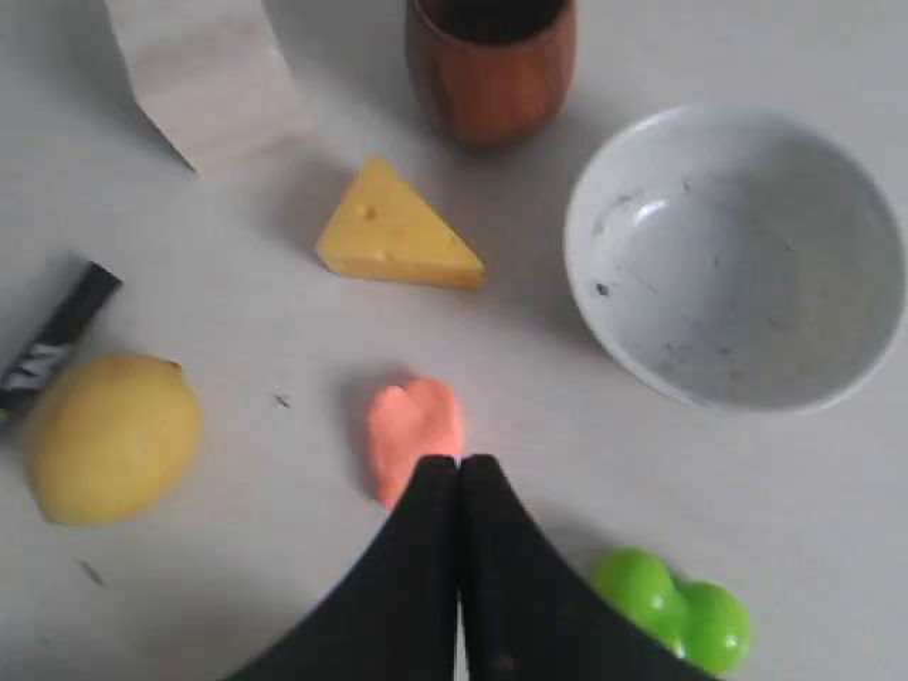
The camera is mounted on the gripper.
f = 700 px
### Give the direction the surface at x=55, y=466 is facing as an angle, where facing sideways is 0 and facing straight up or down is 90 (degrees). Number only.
69

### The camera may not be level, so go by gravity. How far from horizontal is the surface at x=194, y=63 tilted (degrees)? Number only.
7

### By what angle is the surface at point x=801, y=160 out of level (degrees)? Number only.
64

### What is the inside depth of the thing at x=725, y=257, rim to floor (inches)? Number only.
1.8

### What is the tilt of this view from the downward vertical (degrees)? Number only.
14

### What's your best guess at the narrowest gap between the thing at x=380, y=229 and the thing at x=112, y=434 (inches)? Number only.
2.9

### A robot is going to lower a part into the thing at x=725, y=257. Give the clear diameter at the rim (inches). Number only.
4.8

